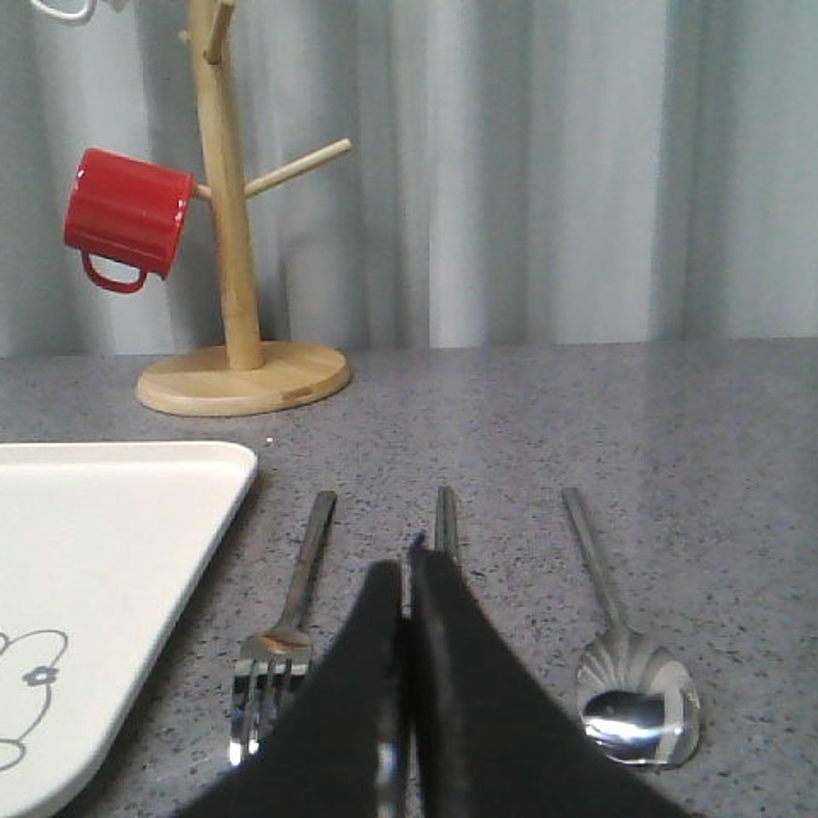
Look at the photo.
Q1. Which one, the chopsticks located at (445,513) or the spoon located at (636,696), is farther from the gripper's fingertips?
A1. chopsticks

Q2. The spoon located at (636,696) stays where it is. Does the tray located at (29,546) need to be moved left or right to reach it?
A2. right

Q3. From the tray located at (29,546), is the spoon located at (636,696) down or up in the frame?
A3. down

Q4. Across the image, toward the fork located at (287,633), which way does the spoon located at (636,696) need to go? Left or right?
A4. left

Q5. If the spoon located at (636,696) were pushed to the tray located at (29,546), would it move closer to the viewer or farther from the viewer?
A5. farther

